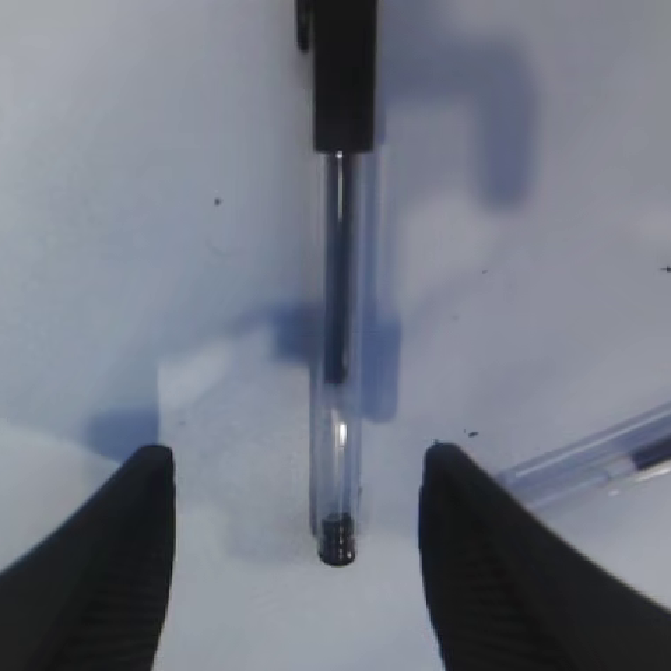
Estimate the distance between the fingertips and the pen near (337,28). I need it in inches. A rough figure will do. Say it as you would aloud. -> Three inches.
